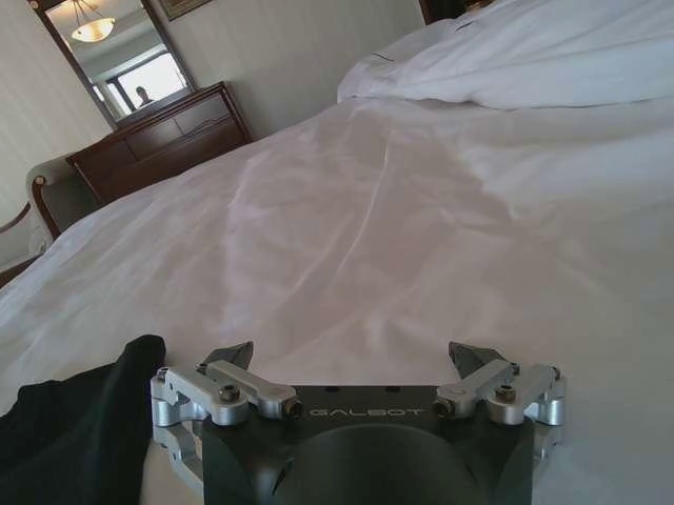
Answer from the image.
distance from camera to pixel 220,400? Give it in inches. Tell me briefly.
4.8 in from the camera.
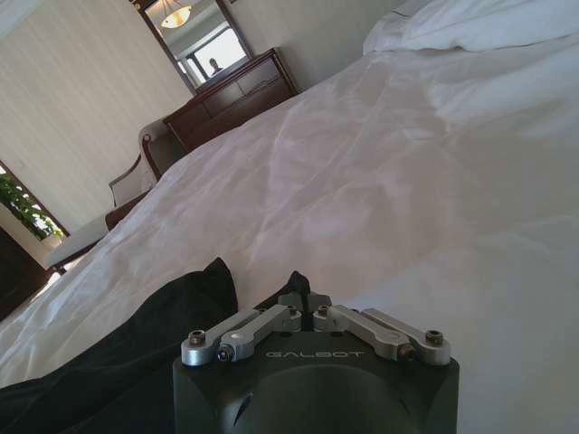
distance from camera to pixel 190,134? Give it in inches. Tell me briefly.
127.7 in from the camera.
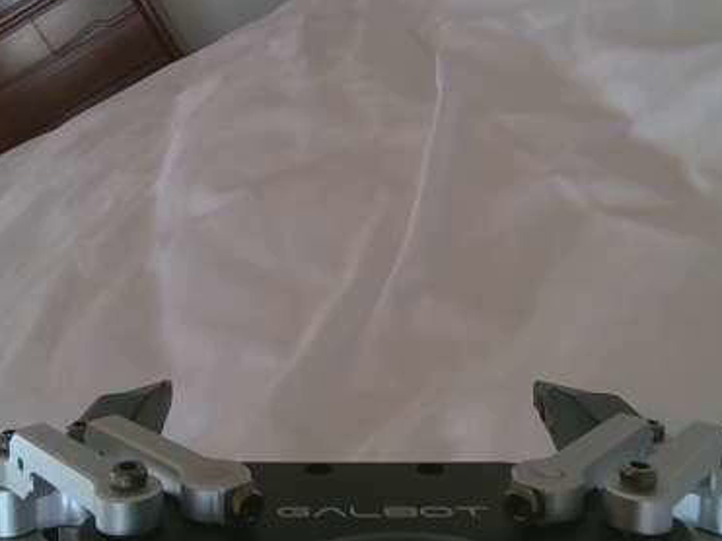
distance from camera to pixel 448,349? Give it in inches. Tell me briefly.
13.0 in from the camera.
